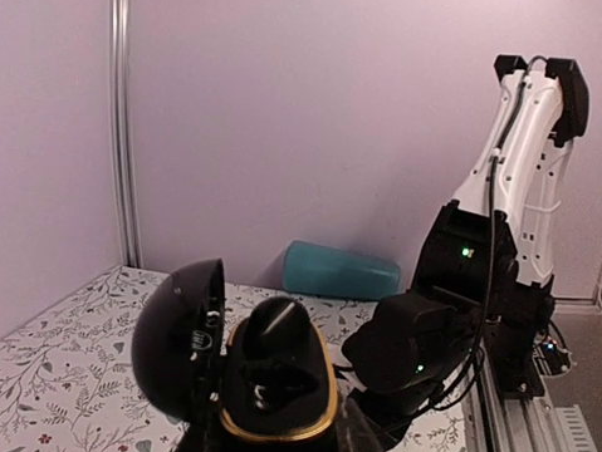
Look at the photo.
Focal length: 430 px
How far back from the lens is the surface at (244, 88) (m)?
0.783m
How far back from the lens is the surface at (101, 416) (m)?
0.459m
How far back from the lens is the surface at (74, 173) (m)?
0.747m
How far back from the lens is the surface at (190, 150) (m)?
0.846m
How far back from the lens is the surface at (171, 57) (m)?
0.794m
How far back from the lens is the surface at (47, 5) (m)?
0.591m
